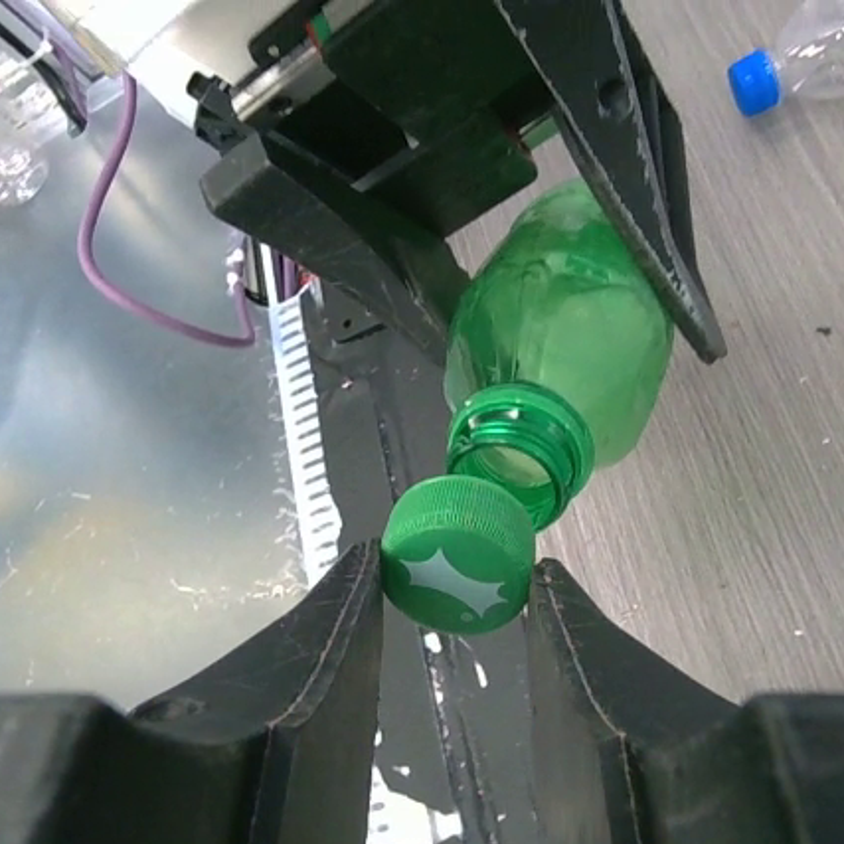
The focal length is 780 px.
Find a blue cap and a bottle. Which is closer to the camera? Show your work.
Blue cap: pixel (752, 78), depth ≈ 40.9 cm
Bottle: pixel (562, 335), depth ≈ 17.9 cm
Compare the depths: 17.9 < 40.9
Closer: bottle
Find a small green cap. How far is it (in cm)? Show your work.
Location: (457, 544)
Edge pixels: (458, 477), (458, 633)
Size in the image = 633 − 477 = 156 px
Physical size ≈ 2.9 cm
Distance = focal length × physical size ÷ size in the image = 780 × 2.9 ÷ 156 = 14.5 cm
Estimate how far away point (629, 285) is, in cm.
19.0
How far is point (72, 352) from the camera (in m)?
0.621
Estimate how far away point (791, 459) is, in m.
0.383
